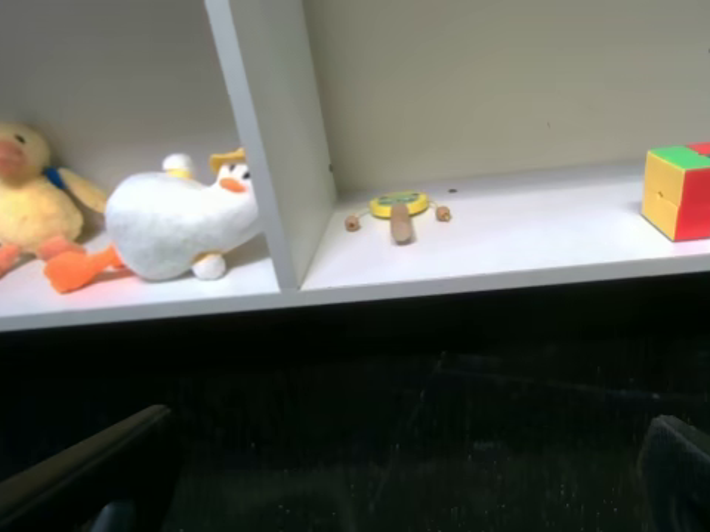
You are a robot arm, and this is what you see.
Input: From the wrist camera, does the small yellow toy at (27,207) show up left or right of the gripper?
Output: Left
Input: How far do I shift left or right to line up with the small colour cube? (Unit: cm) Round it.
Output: 17 centimetres to the right
